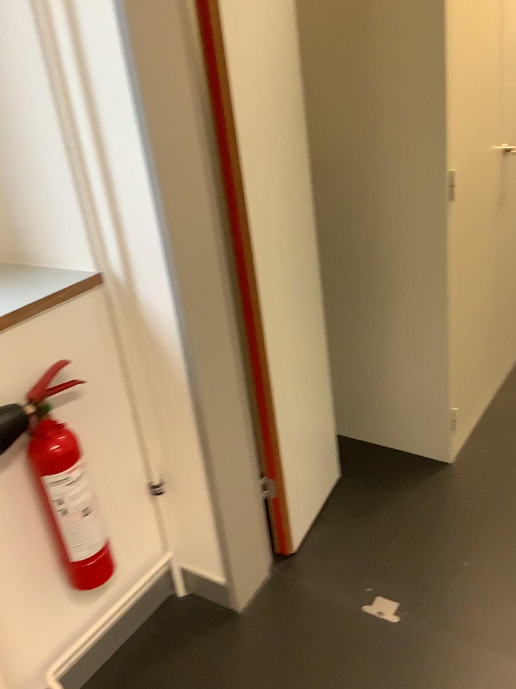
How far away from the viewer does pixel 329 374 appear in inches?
93.1

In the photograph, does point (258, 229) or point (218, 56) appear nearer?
point (218, 56)

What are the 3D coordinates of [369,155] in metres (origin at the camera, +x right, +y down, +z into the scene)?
(0.34, -0.57, 1.96)

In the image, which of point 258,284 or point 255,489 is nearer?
point 258,284

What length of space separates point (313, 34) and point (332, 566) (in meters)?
1.55

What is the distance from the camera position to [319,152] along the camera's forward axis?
2052 mm

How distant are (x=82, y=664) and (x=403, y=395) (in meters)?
1.27

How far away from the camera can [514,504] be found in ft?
6.70

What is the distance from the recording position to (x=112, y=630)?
1.76 m

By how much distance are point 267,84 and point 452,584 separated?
4.58ft

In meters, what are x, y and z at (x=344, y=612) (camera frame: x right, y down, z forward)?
(0.23, 0.70, 1.75)

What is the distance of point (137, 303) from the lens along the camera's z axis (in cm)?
152

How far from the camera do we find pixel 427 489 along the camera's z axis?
216 centimetres

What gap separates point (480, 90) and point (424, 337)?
0.79 m

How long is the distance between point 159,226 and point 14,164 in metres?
0.43

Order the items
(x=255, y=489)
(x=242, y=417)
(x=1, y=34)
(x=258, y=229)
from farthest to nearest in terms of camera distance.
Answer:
(x=255, y=489) > (x=242, y=417) > (x=258, y=229) > (x=1, y=34)

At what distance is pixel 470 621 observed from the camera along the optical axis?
1.67 m

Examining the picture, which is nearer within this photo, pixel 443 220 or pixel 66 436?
pixel 66 436

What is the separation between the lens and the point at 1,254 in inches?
67.9

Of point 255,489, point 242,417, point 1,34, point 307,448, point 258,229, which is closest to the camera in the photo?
point 1,34

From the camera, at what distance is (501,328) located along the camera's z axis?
267 cm

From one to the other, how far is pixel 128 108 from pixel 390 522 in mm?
1427

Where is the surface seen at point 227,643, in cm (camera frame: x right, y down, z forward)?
(-8, 77, 172)
